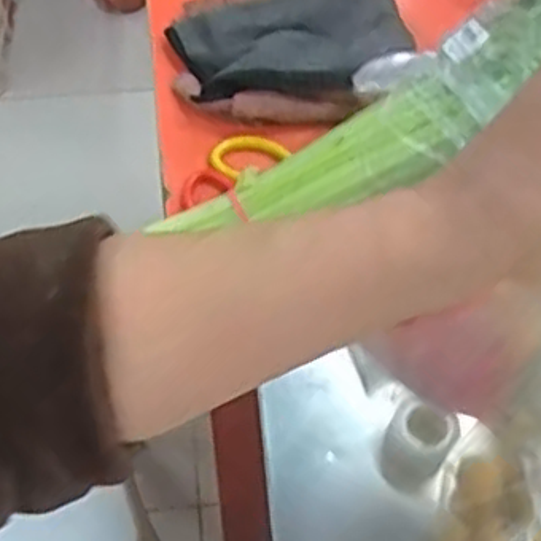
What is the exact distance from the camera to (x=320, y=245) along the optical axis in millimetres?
304

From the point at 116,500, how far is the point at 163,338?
65.2 centimetres

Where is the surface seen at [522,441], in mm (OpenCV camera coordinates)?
(135, 91, 498)

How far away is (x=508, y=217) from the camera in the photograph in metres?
0.294

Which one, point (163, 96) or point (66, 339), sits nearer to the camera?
point (66, 339)

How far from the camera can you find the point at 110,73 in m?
1.970

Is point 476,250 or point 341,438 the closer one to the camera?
point 476,250

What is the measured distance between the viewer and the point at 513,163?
28.8 cm

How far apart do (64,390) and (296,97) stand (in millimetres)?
521

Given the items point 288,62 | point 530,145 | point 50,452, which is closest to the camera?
point 530,145

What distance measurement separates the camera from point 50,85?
1.985 meters

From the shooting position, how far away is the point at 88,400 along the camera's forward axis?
1.026ft

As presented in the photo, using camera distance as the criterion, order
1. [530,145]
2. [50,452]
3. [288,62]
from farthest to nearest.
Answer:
[288,62]
[50,452]
[530,145]

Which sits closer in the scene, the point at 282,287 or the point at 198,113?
the point at 282,287

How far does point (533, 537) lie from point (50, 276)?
0.307 metres

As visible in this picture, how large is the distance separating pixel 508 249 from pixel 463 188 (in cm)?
2.7

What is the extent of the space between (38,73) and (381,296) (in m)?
1.821

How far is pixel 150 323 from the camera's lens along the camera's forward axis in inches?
12.31

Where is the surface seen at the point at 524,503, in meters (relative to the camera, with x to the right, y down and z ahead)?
(0.135, 0.123, 0.495)

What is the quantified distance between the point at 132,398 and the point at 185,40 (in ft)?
1.878

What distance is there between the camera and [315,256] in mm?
304

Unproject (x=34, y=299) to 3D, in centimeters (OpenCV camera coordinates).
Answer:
(-7.8, 1.0, 30.8)

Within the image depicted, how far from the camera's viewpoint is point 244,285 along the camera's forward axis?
310 mm
